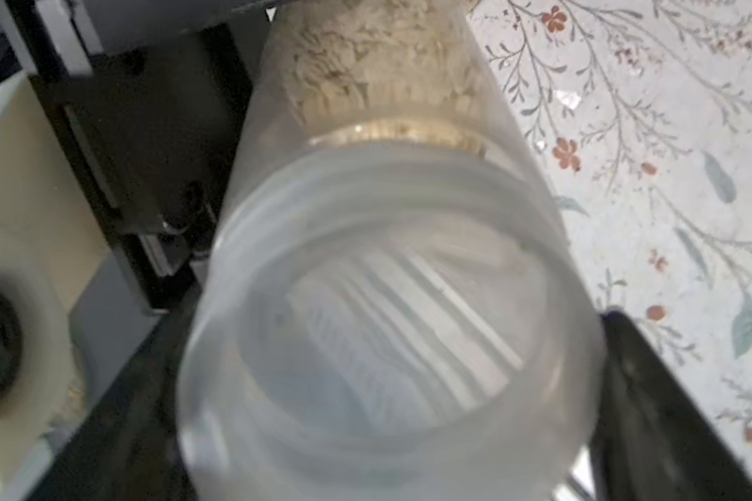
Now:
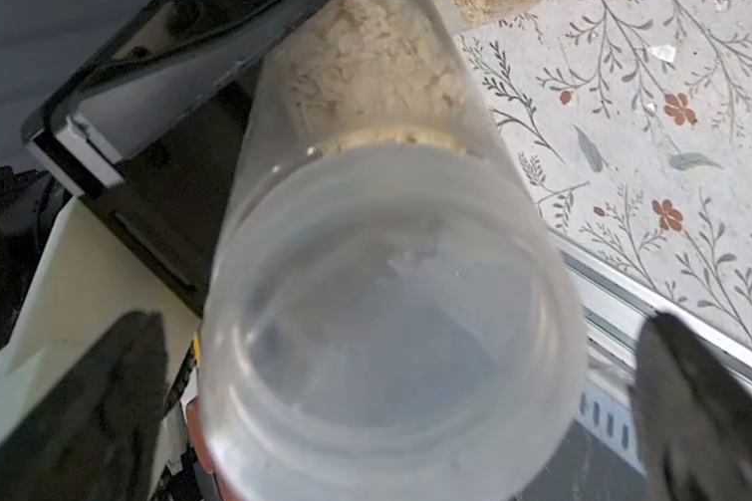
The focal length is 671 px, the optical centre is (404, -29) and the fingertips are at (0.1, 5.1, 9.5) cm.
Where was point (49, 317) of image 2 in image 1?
out of view
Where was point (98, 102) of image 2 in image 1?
out of view
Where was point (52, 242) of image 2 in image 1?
out of view
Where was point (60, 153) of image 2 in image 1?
[30, 23]
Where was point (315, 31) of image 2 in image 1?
out of view
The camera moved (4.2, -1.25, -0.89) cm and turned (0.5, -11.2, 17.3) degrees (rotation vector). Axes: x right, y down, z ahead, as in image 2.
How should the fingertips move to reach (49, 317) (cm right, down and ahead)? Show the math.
Match in image 1: out of view, so can't triangulate
Depth by eye ≈ 16.3 cm
Right of the camera ≈ -8.6 cm
Down from the camera ≈ 7.9 cm
Offset = (right, down, depth) - fingertips = (-8.6, 7.9, 16.3) - (0.1, 5.1, 9.5) = (-8.7, 2.8, 6.8) cm
Between the fingers? no
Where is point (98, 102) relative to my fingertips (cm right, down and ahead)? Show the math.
Match in image 1: out of view, so can't triangulate
Depth by eye ≈ 17.3 cm
Right of the camera ≈ -7.9 cm
Down from the camera ≈ 3.2 cm
Offset = (right, down, depth) - fingertips = (-7.9, 3.2, 17.3) - (0.1, 5.1, 9.5) = (-8.0, -1.9, 7.8) cm
Between the fingers? no
